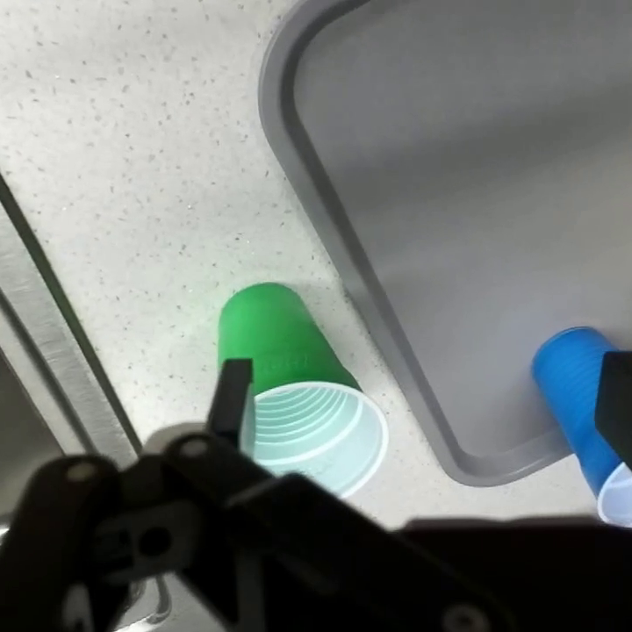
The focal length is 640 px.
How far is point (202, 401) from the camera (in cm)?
43.9
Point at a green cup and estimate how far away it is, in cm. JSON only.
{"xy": [318, 435], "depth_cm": 36.9}
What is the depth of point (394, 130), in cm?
35.8
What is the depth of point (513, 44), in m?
0.346
